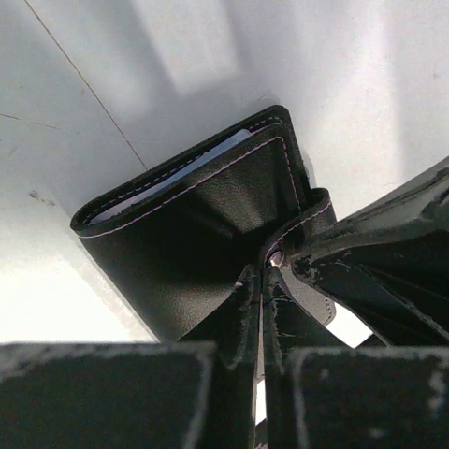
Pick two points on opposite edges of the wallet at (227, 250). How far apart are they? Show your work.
Real size ≈ 8.2 cm
Endpoints: (127, 302), (328, 199)
Size in pixels = √((328 − 127)² + (302 − 199)²) = 226 px
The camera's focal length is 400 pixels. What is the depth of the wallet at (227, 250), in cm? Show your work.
Depth = focal length × real size / size in pixels = 400 × 8.2 / 226 = 14.5 cm
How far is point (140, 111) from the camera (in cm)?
11.9
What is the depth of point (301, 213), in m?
0.154
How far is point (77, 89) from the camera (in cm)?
10.8
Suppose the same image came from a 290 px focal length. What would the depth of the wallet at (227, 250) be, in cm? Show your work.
Depth = focal length × real size / size in pixels = 290 × 8.2 / 226 = 10.5 cm
